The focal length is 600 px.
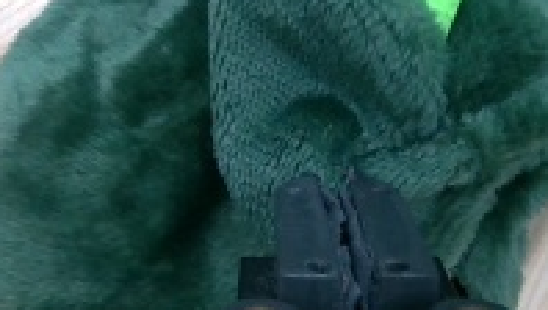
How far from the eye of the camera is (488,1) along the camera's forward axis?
0.123 m

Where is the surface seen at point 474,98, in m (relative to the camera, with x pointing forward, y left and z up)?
(0.124, -0.041, 0.011)

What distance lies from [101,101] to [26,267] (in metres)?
0.035

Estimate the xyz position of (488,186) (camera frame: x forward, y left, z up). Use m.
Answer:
(0.124, -0.044, -0.007)

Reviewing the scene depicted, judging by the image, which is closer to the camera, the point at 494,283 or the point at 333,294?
the point at 333,294

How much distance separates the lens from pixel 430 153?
109mm

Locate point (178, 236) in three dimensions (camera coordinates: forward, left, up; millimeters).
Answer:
(118, 19, -16)

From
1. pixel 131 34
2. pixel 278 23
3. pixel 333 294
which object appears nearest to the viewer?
pixel 333 294

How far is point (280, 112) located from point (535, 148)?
0.197ft

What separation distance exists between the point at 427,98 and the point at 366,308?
0.053m

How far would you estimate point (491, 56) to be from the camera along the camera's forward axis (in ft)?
0.406

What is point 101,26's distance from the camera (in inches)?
4.90

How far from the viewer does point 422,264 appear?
7.8 cm

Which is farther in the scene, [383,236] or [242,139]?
[242,139]

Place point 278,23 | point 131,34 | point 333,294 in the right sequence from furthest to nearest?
point 131,34
point 278,23
point 333,294

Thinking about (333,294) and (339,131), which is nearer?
(333,294)

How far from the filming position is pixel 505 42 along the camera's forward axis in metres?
0.123

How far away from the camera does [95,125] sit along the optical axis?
117 mm

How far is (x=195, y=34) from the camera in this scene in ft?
0.400

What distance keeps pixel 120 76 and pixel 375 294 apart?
2.68 inches

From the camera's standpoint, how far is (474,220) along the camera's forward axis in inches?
4.79

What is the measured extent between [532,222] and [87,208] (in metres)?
0.131

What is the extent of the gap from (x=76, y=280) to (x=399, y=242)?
0.064 m
